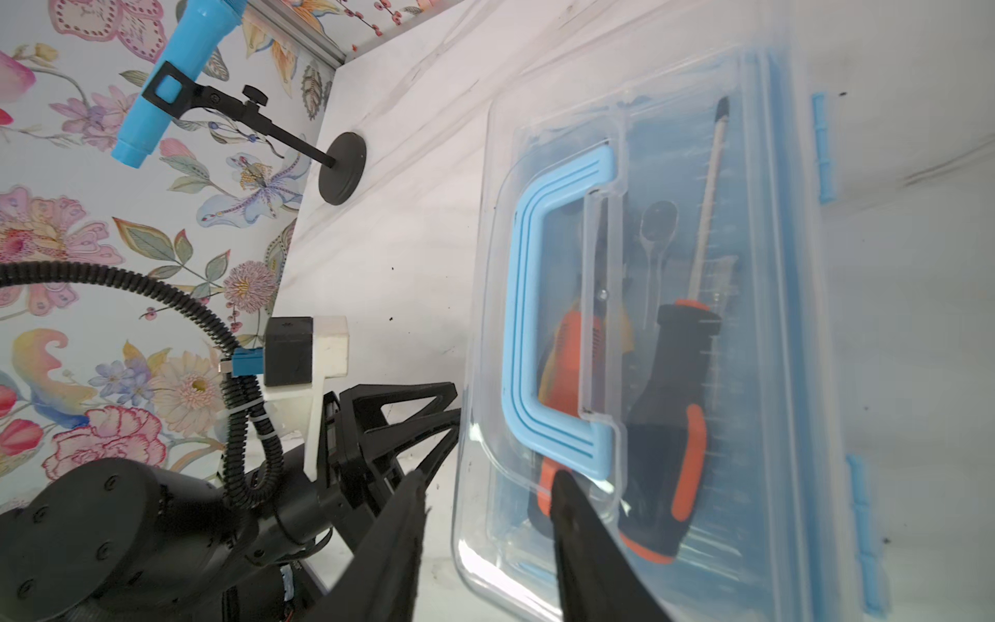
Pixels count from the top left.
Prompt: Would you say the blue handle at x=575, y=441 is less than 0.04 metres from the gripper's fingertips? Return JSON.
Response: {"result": false}

